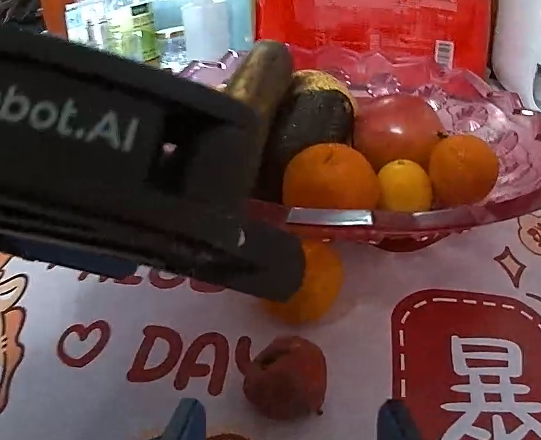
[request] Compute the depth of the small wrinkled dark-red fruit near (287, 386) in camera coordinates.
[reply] 130 mm
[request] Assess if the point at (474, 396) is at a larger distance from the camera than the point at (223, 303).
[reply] nope
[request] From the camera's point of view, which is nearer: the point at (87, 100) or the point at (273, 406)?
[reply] the point at (87, 100)
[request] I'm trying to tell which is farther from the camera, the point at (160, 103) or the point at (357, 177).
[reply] the point at (357, 177)
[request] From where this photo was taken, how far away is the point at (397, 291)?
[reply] 192 mm
